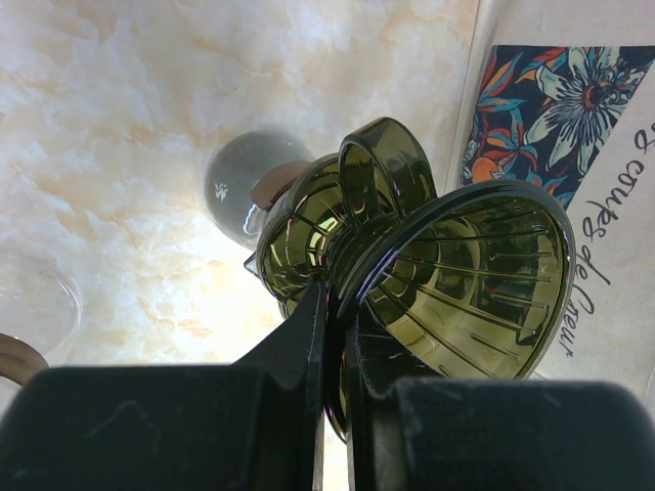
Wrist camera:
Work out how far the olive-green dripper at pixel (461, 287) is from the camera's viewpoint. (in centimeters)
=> Close to 17.5 cm.
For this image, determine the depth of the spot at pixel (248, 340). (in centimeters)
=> Maybe 35.6 cm.
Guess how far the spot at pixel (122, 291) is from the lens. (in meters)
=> Somewhere near 0.291 m.
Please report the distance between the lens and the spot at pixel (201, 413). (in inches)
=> The depth is 1.3 in.
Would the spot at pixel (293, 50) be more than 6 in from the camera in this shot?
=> yep
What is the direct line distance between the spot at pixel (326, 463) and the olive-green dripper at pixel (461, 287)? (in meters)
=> Around 0.112 m, point to point.
